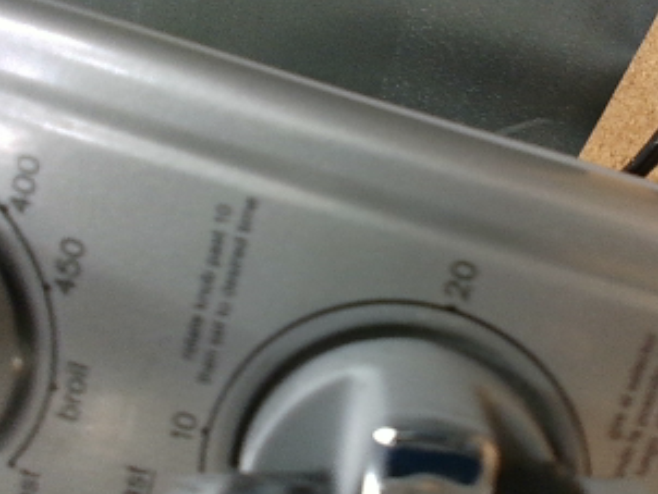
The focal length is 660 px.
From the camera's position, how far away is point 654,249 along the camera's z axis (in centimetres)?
6.9

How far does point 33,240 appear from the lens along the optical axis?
0.237 ft

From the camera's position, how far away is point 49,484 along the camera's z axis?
3.07 inches

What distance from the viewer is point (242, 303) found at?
0.235 feet

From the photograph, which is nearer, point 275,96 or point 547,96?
point 275,96

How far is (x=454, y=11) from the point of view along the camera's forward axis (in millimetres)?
298

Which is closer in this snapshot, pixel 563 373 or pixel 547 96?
pixel 563 373

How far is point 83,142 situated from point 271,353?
0.03 meters

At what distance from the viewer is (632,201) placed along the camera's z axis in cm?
7.0

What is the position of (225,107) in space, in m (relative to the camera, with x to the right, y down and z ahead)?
(-0.011, -0.014, 0.068)

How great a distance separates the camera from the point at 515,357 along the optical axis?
71mm

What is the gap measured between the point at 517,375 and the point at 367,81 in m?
0.26

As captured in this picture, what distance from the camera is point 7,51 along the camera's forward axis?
0.07 meters

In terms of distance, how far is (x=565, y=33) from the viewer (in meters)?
0.30

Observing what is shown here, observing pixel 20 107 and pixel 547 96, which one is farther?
pixel 547 96

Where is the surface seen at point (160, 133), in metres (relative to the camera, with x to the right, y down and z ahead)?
(-0.017, -0.012, 0.069)

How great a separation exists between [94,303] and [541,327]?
1.88 inches

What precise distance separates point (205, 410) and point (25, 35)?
4.4 cm

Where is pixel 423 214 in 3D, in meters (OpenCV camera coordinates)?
(0.010, -0.003, 0.068)

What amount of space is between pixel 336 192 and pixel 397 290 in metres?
0.01
